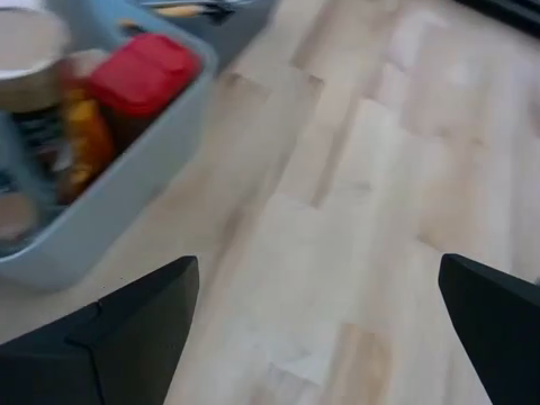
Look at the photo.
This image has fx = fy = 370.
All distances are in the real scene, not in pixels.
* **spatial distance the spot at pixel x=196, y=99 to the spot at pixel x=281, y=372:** 8 inches
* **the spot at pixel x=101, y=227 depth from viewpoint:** 9 inches
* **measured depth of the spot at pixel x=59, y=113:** 8 inches
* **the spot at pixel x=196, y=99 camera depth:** 10 inches
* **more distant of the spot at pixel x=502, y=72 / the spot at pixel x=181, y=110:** The spot at pixel x=502, y=72
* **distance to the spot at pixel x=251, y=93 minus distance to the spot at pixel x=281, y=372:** 5 inches
